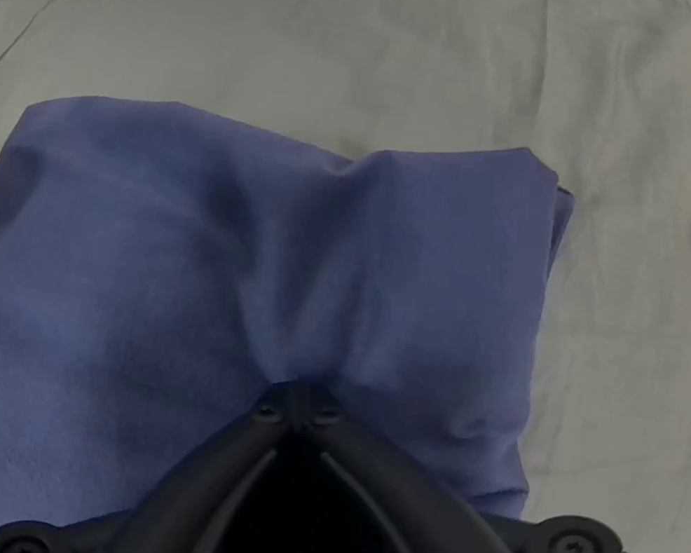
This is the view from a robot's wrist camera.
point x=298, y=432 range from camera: 0.087 m
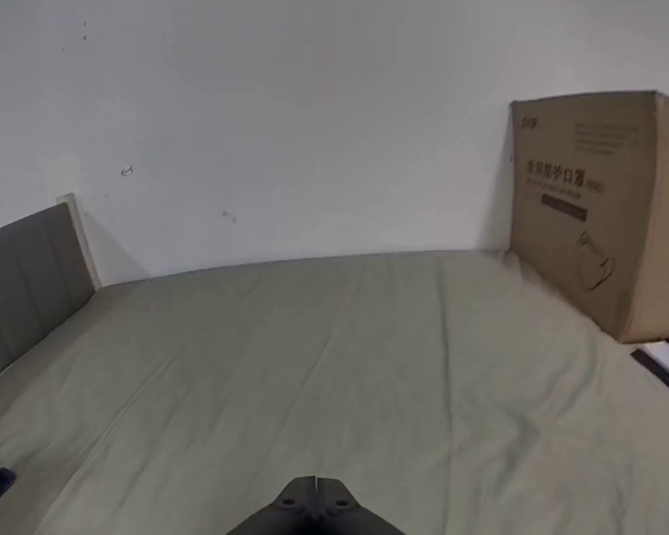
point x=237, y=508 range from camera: 0.305 m
